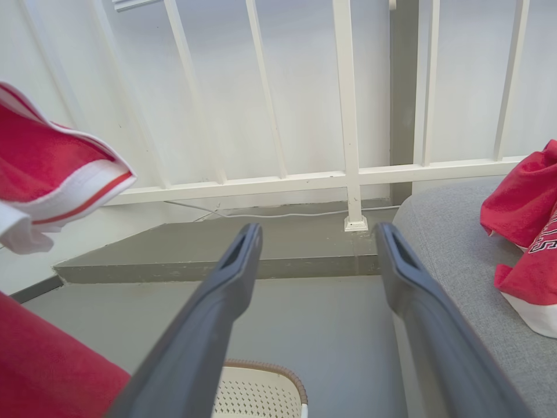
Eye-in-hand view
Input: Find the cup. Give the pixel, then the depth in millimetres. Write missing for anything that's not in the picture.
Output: missing
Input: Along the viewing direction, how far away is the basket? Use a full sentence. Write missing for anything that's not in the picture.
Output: The basket lies at roughly 486 mm from the camera.
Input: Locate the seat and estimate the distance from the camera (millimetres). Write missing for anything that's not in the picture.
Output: (x=458, y=279), 297 mm
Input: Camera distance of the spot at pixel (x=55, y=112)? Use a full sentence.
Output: In this image, the depth of the spot at pixel (x=55, y=112) is roughly 859 mm.
